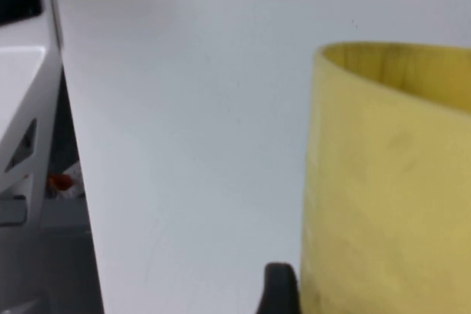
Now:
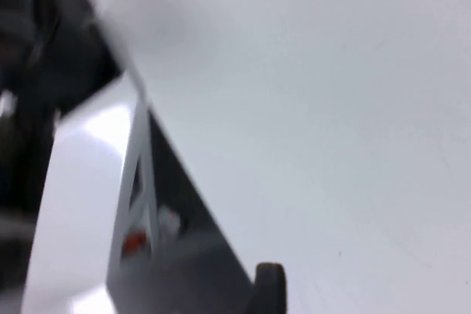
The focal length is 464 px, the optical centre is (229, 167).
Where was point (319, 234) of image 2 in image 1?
[189, 309]
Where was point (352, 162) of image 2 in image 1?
[257, 234]
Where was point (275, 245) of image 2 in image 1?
[132, 305]
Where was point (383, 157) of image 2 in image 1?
[294, 241]
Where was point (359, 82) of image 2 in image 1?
[298, 141]
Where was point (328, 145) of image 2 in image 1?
[237, 204]
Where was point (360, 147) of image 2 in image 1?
[272, 219]
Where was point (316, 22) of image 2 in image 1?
[275, 50]
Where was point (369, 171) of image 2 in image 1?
[272, 252]
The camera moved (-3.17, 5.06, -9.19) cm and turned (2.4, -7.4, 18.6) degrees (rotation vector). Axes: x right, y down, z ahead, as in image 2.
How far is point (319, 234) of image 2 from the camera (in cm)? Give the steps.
Same point in image 1: (189, 309)
Lens distortion: small
With the camera's turn undone = (189, 309) rotated by (-2.4, 7.4, -18.6) degrees = (299, 327)
Disparity in y = 327 - 234 = 93 px
Pixels from centre = 327 - 167 = 160 px
Depth = (focal length · move down - pixels from centre · move ahead) / disparity = (464 · 5.06 - 160 · (-9.19)) / 93 = (2347.84 - (-1470.4)) / 93 = 3818.24 / 93 = 41.1 cm
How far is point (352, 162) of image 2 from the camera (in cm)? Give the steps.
Same point in image 1: (257, 234)
Lens distortion: small
With the camera's turn undone = (257, 234) rotated by (-2.4, 7.4, -18.6) degrees = (341, 233)
Disparity in y = 233 - 162 = 71 px
Pixels from centre = 233 - 167 = 66 px
Depth = (focal length · move down - pixels from centre · move ahead) / disparity = (464 · 5.06 - 66 · (-9.19)) / 71 = (2347.84 - (-606.54)) / 71 = 2954.38 / 71 = 41.6 cm
